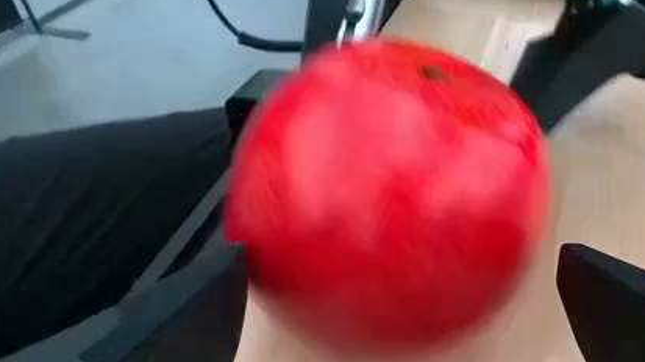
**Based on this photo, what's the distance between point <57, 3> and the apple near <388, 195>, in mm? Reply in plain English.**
The distance from point <57, 3> to the apple near <388, 195> is 2429 millimeters.

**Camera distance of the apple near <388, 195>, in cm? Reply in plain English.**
Relative to the camera, the apple near <388, 195> sits at a depth of 9.5 centimeters.

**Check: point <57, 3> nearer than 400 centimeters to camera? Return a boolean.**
true

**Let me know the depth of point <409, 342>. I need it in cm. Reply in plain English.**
The distance between the lens and point <409, 342> is 10.2 centimeters.

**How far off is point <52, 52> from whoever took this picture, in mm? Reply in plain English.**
In camera coordinates, point <52, 52> has a depth of 1872 millimeters.

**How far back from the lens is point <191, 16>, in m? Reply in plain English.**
Looking through the camera, point <191, 16> is about 2.009 meters away.

